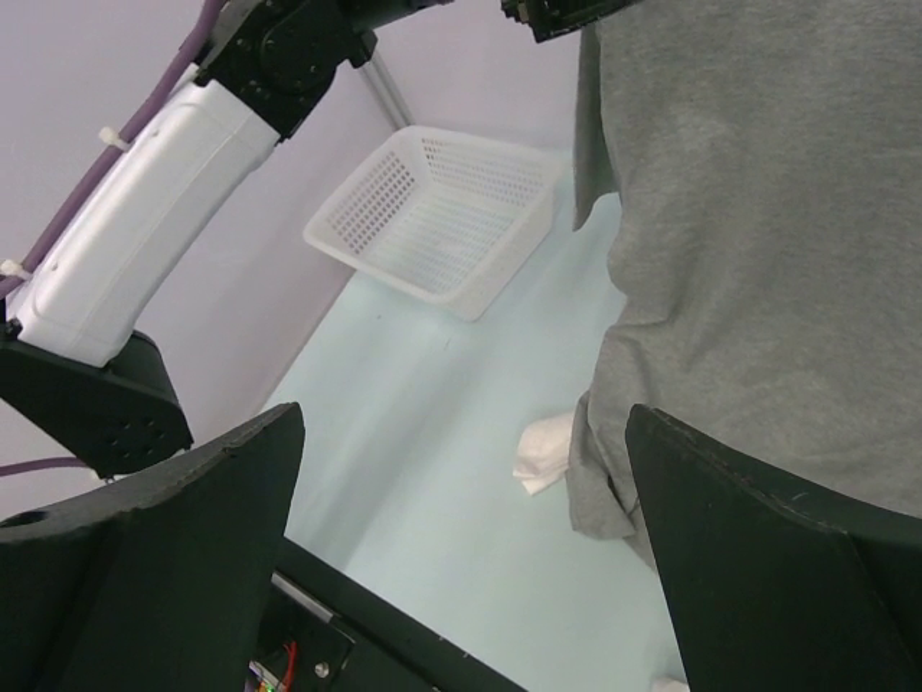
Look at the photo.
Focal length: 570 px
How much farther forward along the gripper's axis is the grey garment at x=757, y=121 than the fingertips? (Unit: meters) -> 0.280
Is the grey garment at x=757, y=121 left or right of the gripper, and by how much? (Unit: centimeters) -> right by 19.9
